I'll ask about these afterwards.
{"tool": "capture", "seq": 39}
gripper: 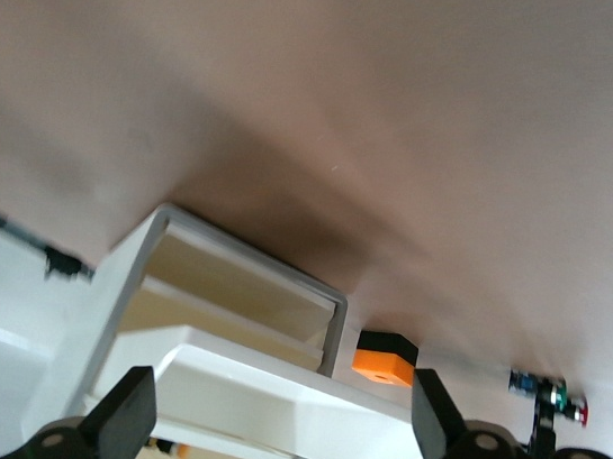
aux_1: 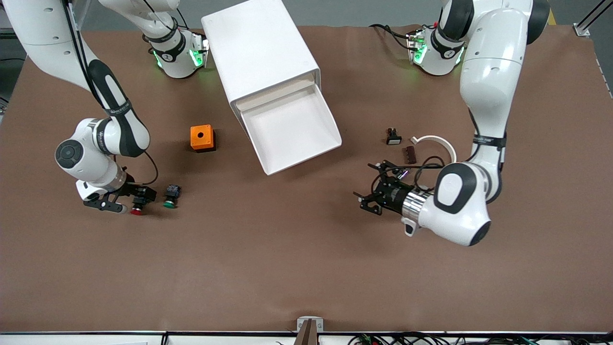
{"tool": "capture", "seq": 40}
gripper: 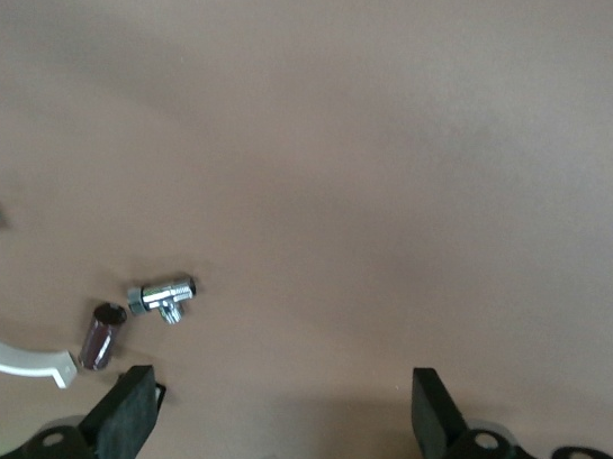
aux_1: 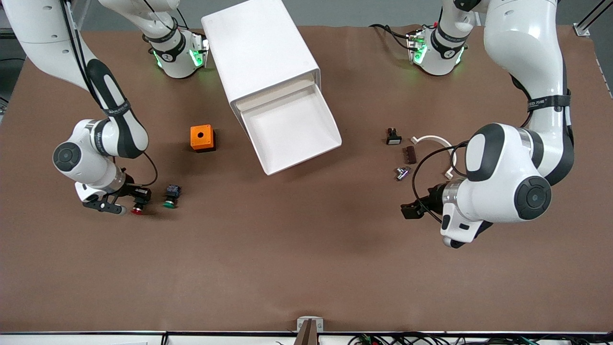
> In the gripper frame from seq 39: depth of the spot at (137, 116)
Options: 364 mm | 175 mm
364 mm
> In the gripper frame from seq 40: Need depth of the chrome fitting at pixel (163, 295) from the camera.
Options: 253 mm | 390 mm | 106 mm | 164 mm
390 mm
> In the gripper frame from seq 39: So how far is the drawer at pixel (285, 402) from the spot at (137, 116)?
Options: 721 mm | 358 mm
358 mm
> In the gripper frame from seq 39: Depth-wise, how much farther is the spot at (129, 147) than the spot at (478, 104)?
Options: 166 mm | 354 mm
166 mm
